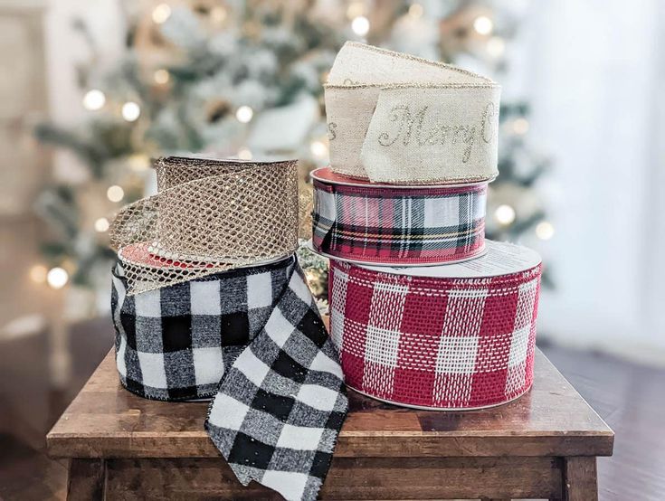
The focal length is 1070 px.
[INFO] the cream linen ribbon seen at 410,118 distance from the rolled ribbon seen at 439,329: 106 millimetres
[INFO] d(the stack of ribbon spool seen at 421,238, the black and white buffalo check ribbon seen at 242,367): 113 millimetres
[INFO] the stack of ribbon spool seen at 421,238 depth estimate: 551 millimetres
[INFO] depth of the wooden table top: 520 millimetres
